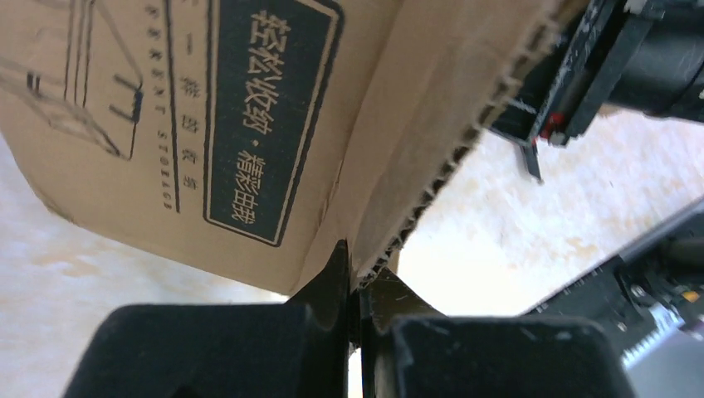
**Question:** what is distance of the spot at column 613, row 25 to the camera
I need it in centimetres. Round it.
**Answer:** 17 centimetres

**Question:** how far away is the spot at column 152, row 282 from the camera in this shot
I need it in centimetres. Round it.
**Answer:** 33 centimetres

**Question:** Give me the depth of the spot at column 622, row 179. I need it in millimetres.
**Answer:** 498 millimetres

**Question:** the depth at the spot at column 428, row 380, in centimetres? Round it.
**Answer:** 3 centimetres

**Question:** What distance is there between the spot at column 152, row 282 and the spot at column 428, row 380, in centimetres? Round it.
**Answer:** 36 centimetres

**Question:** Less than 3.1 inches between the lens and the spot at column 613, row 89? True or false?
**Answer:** false

